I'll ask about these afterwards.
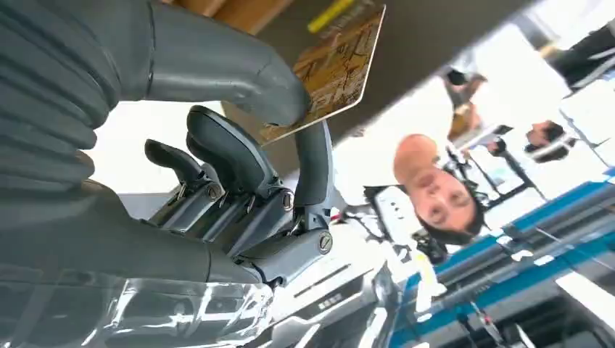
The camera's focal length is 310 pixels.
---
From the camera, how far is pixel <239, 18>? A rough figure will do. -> Estimated at 258 millimetres.
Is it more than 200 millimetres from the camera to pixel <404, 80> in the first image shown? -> Yes
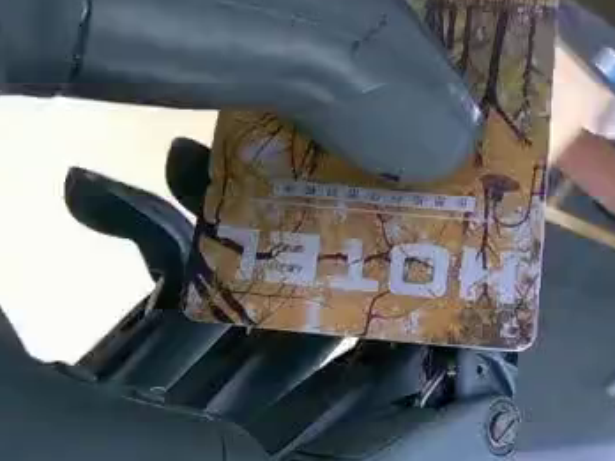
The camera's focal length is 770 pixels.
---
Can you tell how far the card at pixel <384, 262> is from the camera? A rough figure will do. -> Its depth is about 118 millimetres.
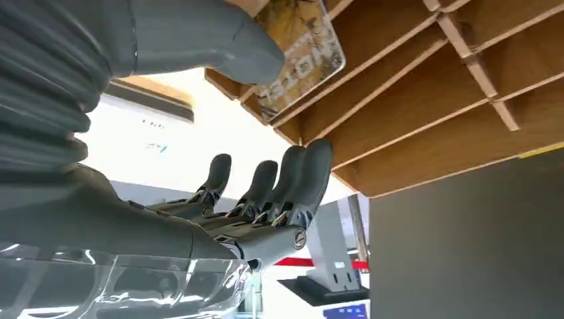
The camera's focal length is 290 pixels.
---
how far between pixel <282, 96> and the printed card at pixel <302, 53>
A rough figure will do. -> About 22 millimetres apart.
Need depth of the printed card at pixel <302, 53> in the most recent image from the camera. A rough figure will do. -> Close to 127 millimetres.
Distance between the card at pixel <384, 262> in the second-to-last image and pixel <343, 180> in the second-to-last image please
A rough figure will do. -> Roughly 14 millimetres.
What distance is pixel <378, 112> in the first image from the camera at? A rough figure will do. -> Maybe 287 millimetres.
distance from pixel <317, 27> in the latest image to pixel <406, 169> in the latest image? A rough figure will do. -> ~108 millimetres
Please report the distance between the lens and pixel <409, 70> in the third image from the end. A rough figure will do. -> Somewhere near 281 millimetres.
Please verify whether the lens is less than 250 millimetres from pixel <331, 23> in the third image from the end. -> No
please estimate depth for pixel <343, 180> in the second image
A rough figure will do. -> It's about 121 millimetres away.
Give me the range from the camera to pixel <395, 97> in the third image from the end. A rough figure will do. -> 283 millimetres or so.
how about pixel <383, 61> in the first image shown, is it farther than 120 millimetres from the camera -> Yes
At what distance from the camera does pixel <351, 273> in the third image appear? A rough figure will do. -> Approximately 1452 millimetres.
